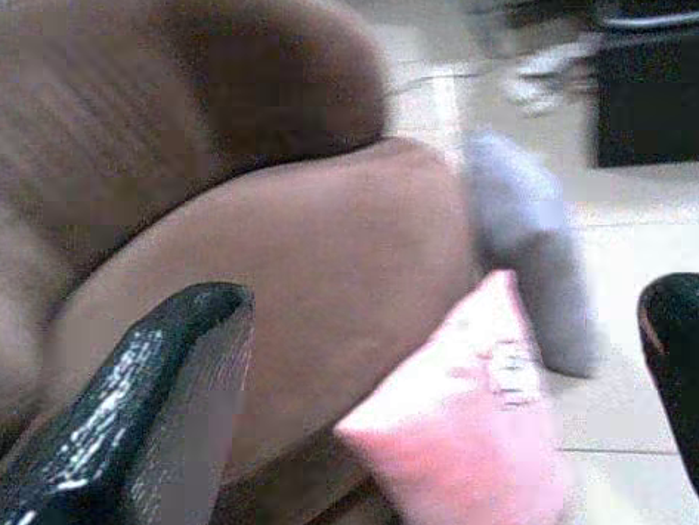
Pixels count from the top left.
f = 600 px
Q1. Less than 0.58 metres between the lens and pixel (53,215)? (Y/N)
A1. N.

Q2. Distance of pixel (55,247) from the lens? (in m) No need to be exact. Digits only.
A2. 0.89

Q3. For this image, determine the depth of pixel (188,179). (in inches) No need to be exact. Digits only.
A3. 40

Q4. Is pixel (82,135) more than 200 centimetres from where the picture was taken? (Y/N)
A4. N.

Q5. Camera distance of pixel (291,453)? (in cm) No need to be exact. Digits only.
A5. 62

